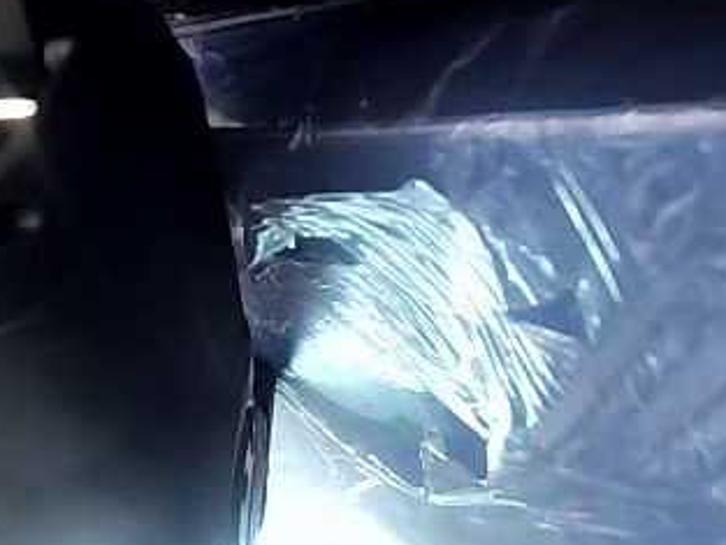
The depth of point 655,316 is 63 mm.
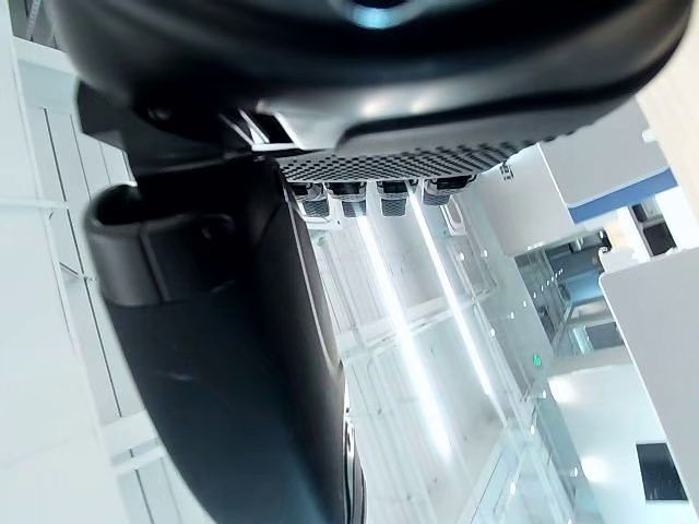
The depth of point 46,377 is 1360 mm.
